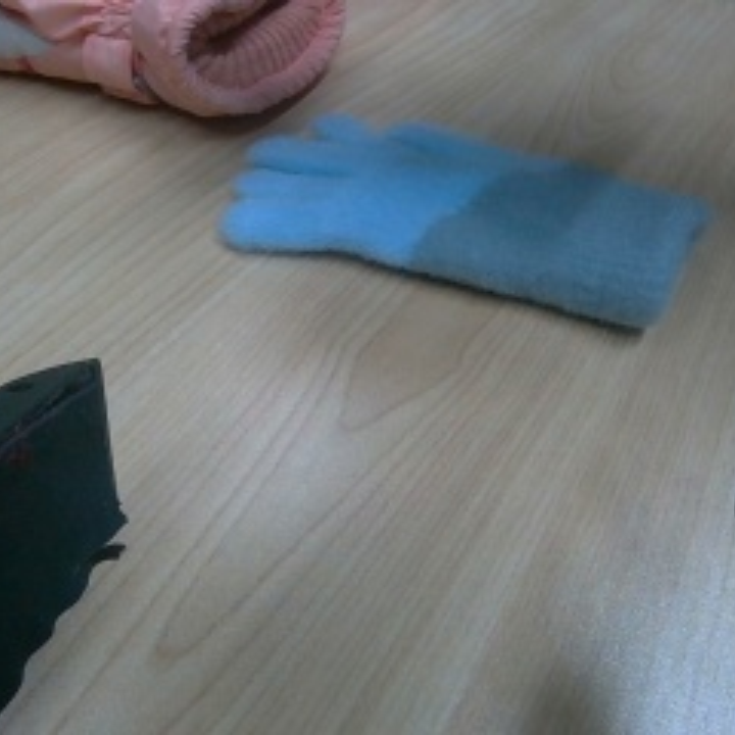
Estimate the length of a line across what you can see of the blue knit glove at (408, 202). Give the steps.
Physical size ≈ 13.1 cm
Edge pixels: (250, 170), (685, 259)
Size in pixels = √((685 - 250)² + (259 - 170)²) = 444 px
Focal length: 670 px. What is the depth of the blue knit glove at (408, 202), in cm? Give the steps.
Depth = focal length × physical size / size in pixels = 670 × 13.1 / 444 = 19.8 cm
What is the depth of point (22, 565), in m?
0.071
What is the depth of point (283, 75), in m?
0.241
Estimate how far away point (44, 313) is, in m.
0.173
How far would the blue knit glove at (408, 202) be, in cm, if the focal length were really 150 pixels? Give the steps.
Depth = focal length × physical size / size in pixels = 150 × 13.1 / 444 = 4.4 cm
